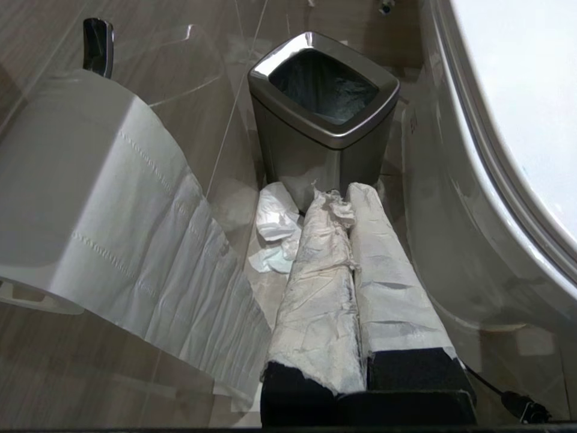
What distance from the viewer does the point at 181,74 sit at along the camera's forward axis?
0.434m

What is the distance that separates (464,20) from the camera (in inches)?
17.86

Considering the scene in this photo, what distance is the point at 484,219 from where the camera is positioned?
0.393m

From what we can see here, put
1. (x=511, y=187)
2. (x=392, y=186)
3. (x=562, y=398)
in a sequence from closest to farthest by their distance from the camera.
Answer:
(x=511, y=187) < (x=562, y=398) < (x=392, y=186)

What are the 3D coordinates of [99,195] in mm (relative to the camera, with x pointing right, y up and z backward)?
(-81, 9, -170)

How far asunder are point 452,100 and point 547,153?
0.425 ft

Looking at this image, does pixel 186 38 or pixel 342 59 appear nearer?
pixel 186 38

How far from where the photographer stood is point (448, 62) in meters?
0.465

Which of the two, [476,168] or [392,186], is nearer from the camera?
[476,168]

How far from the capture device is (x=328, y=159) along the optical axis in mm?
625

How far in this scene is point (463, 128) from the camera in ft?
1.368

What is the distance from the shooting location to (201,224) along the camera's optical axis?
27.4cm

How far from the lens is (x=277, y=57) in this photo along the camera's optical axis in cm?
66.4

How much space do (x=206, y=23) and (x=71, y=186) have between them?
393mm

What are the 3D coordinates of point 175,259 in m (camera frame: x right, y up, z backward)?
(-0.070, -0.027, -0.245)

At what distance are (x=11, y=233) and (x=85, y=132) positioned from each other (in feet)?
0.168

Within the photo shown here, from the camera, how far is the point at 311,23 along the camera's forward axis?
3.311 feet

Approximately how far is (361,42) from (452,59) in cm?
64.9

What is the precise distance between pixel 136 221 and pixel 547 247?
1.077 feet

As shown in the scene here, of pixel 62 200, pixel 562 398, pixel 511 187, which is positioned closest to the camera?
pixel 62 200

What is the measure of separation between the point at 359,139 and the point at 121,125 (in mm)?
467

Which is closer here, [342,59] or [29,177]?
[29,177]

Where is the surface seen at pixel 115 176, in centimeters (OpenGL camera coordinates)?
(-7.8, 1.8, -17.8)
